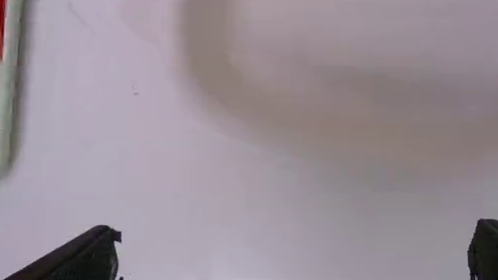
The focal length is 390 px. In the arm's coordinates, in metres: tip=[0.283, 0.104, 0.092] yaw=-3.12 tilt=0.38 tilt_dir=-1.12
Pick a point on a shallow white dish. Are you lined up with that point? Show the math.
Shallow white dish: pixel (388, 9)
Spot straight below the gripper: (333, 140)
Offset right in the image ≈ 0.029 m
Offset up in the image ≈ 0.071 m
Image right, in the arm's axes = (cos(yaw), sin(yaw)) = (cos(-3.12), sin(-3.12)) = (-1.000, -0.022)
Image up, in the arm's axes = (-sin(yaw), cos(yaw)) = (0.022, -1.000)
Move = offset right * image right + offset up * image up = 0.029 * (-1.000, -0.022) + 0.071 * (0.022, -1.000) = (-0.027, -0.072) m
New position = tip + move = (0.283, 0.104) + (-0.027, -0.072) = (0.256, 0.032) m
Length of the move = sqrt((-0.027)^2 + (-0.072)^2) = 0.077 m
Lined up (within 0.02 m)? 0.077 >= 0.02, so no
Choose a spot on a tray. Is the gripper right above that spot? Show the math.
Tray: pixel (4, 107)
Spot straight below the gripper: (333, 140)
Offset right in the image ≈ -0.209 m
Offset up in the image ≈ 0.018 m
Image right, in the arm's axes = (cos(yaw), sin(yaw)) = (cos(-3.12), sin(-3.12)) = (-1.000, -0.022)
Image up, in the arm's axes = (-sin(yaw), cos(yaw)) = (0.022, -1.000)
Move = offset right * image right + offset up * image up = -0.209 * (-1.000, -0.022) + 0.018 * (0.022, -1.000) = (0.209, -0.013) m
New position = tip + move = (0.283, 0.104) + (0.209, -0.013) = (0.492, 0.091) m
Length of the move = sqrt(0.209^2 + (-0.013)^2) = 0.209 m
Lined up (within 0.02 m)? 0.209 >= 0.02, so no
